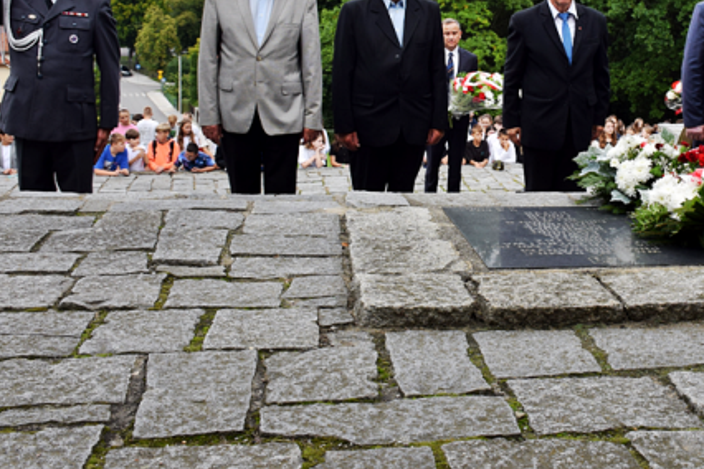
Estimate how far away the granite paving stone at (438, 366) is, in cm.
306.1
